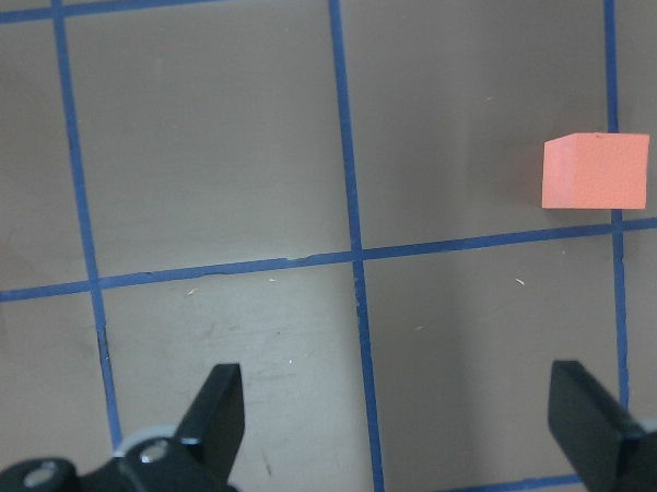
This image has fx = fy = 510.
[request] How far do the fingertips need to slide left or right to match up with the orange block in cm? Don't use digits.
[reply] right seventeen centimetres
[request] Along the direction of approach, how far does the orange block lie ahead of the tips in cm? Don't use digits.
[reply] twenty-six centimetres
